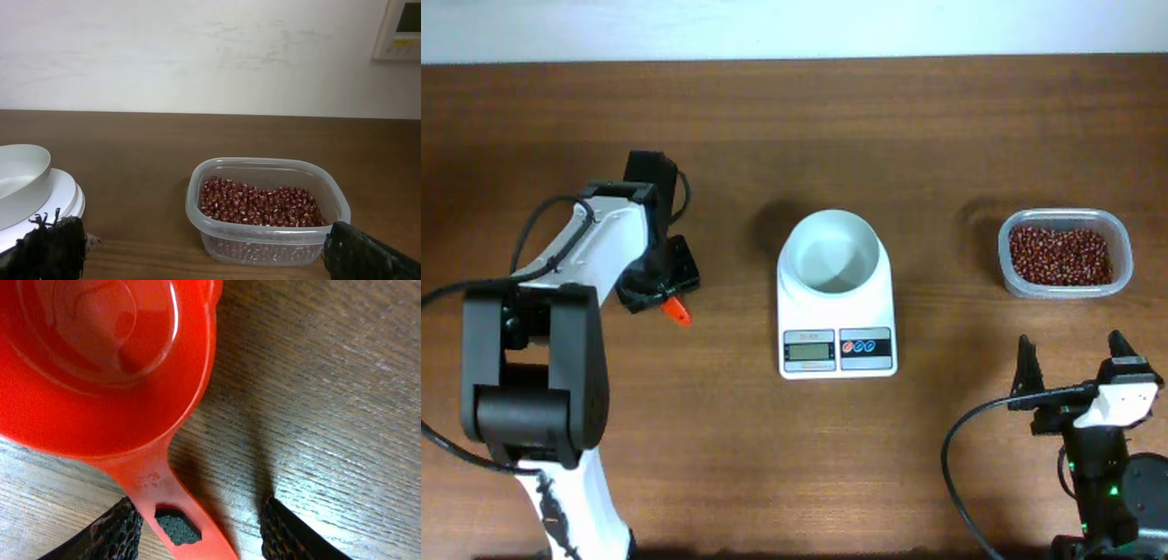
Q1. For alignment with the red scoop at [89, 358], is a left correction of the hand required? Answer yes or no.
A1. Yes.

